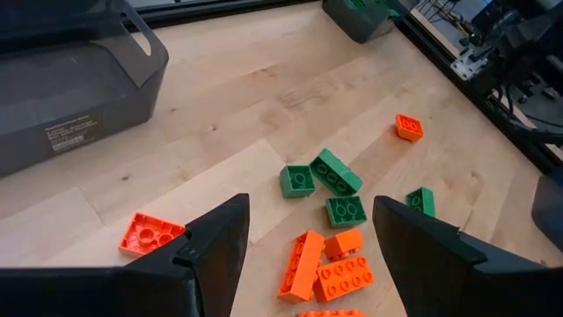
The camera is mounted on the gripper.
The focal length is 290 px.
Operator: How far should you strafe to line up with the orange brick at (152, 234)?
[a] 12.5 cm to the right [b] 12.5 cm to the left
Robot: b
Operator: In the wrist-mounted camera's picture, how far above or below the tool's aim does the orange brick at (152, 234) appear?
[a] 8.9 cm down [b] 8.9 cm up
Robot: a
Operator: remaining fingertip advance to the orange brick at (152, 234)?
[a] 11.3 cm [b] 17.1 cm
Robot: a
